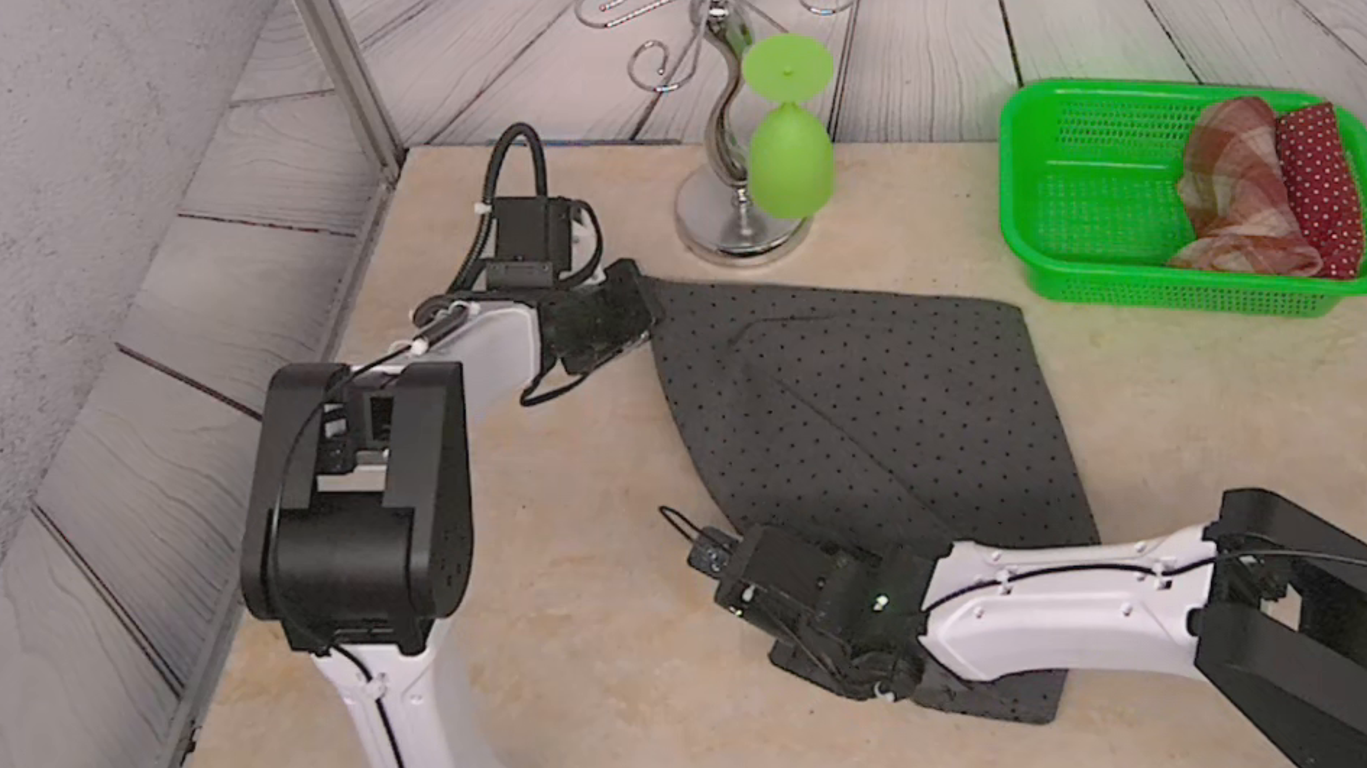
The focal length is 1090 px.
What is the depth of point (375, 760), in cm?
58.5
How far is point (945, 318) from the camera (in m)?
1.061
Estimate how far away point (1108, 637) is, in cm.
52.9
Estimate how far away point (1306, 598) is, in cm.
54.0
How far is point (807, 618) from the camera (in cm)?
66.8
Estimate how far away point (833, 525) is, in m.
0.898
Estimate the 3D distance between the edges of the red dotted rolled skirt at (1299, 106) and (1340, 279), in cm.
20.7
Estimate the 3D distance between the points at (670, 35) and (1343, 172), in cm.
66.6
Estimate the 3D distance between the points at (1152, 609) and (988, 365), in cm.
50.5
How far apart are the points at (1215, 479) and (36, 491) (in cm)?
90.2
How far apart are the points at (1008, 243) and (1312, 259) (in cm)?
27.4
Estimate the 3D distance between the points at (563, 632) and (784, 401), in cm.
26.6
